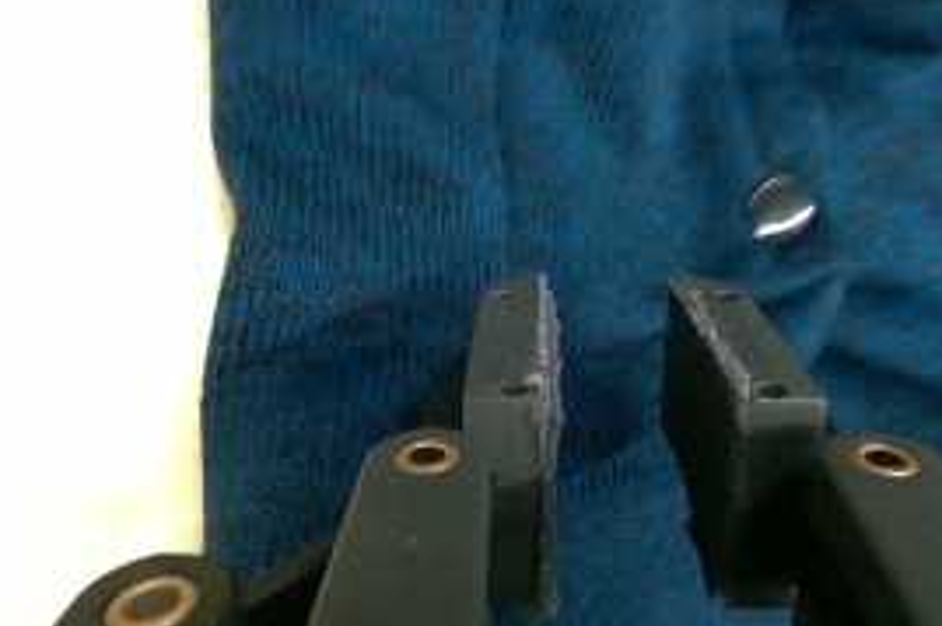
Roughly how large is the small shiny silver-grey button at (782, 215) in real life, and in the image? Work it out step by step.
Physical span ≈ 1.3 cm
Edges: (765, 180), (793, 236)
Apparent span = √((793 - 765)² + (236 - 180)²) = 63 px
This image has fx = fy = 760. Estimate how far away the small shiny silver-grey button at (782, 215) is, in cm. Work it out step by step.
Depth = focal length · physical span / apparent span = 760 · 1.3 / 63 = 15.7 cm
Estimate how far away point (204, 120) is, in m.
0.113
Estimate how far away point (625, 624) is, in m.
0.105
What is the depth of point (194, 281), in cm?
11.0
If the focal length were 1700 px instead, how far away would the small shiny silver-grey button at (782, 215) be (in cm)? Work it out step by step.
Depth = focal length · physical span / apparent span = 1700 · 1.3 / 63 = 35.1 cm
